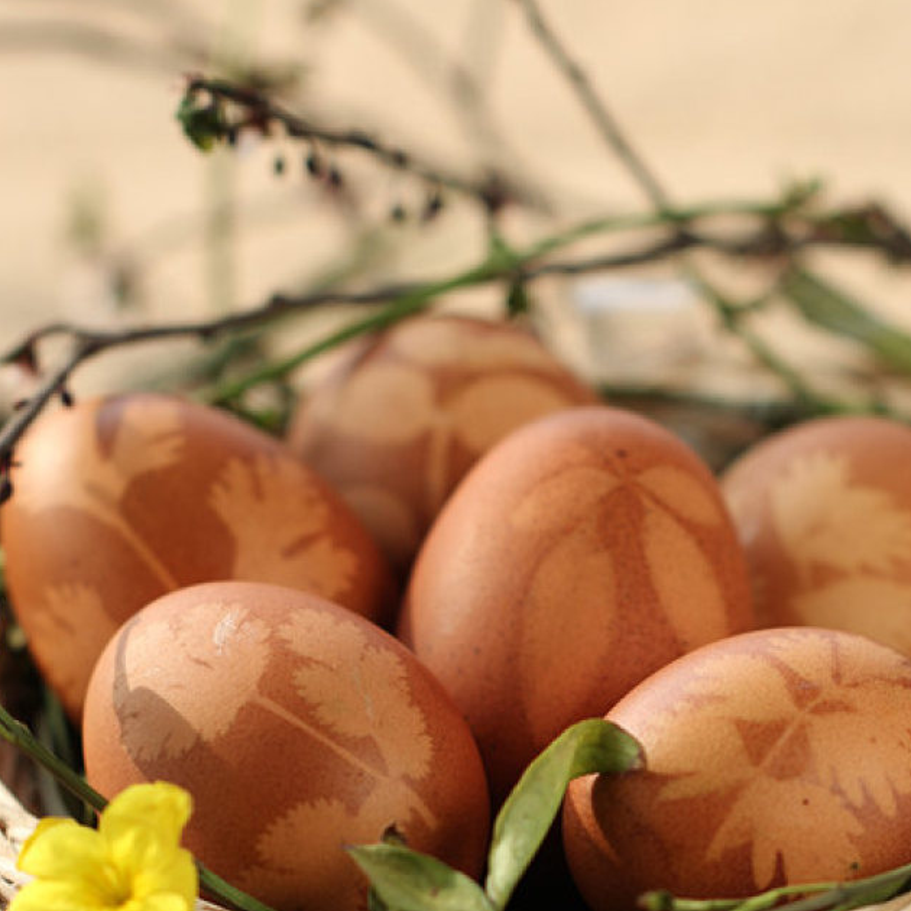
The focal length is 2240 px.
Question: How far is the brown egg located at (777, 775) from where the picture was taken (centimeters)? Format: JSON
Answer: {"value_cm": 29.0}

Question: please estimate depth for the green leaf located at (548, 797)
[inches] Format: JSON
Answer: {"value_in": 10.6}

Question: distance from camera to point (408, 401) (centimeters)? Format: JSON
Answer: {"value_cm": 38.7}

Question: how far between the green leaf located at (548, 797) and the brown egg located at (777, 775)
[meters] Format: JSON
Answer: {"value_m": 0.037}

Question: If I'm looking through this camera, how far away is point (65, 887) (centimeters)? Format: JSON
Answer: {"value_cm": 26.2}

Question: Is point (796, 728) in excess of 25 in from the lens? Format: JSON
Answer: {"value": false}

